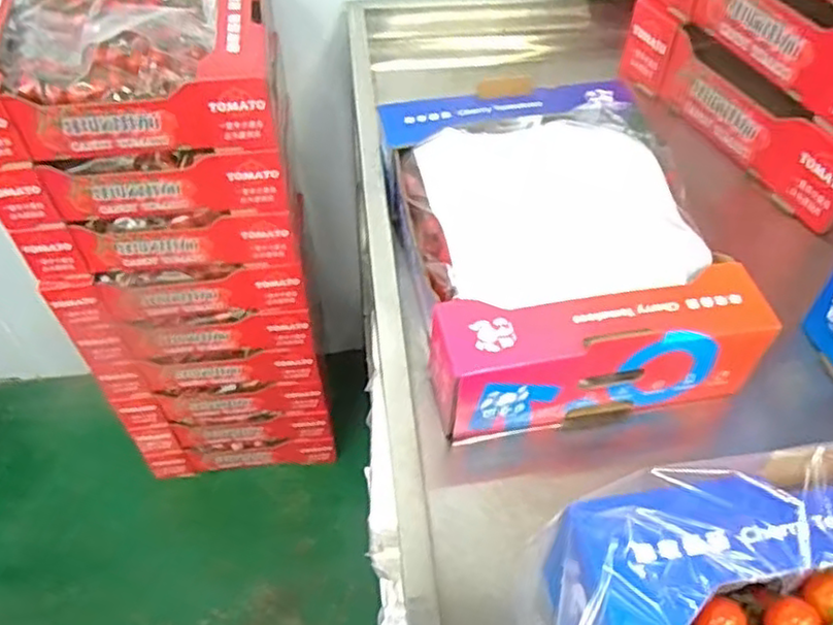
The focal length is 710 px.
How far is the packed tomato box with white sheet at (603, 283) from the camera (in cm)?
74.7
